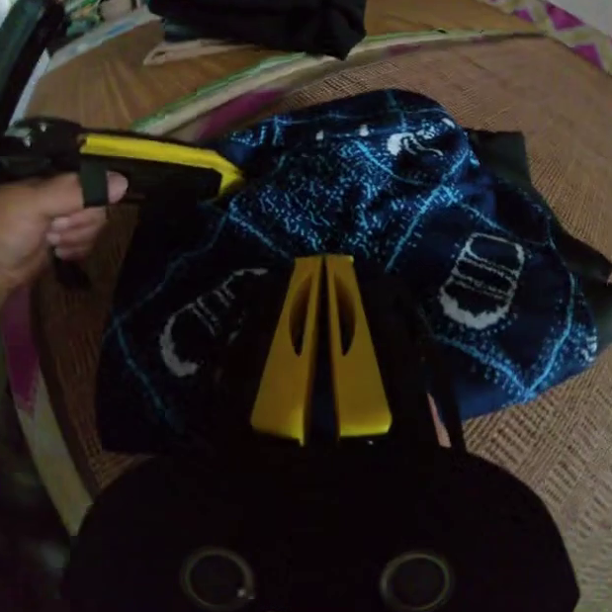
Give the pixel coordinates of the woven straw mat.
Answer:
(601,173)

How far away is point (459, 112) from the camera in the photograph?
11.46 inches

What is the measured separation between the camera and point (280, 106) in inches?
11.80

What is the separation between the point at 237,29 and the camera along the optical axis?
0.325m

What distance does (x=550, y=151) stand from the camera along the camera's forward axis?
10.28 inches

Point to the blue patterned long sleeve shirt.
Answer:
[403, 203]

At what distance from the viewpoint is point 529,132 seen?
0.274 metres
